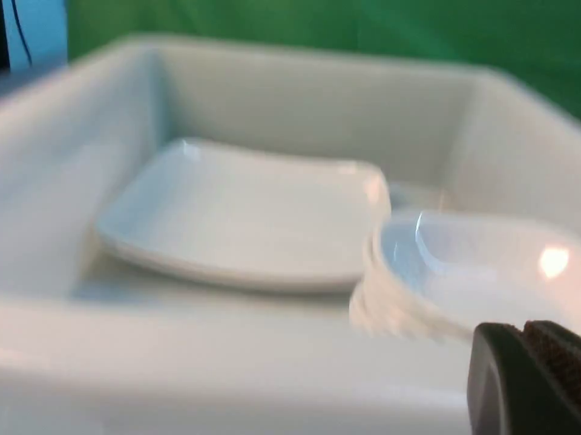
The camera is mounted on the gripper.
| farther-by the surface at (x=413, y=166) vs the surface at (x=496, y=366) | 0.468 metres |
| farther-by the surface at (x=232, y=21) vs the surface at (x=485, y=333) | 0.493 metres |
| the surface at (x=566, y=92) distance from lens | 0.627 metres |
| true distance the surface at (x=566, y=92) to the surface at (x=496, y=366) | 0.624 metres |
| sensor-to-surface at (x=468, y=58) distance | 0.610 metres |
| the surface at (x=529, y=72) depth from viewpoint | 0.617 metres |
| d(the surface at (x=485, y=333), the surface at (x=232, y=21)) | 0.556 metres |
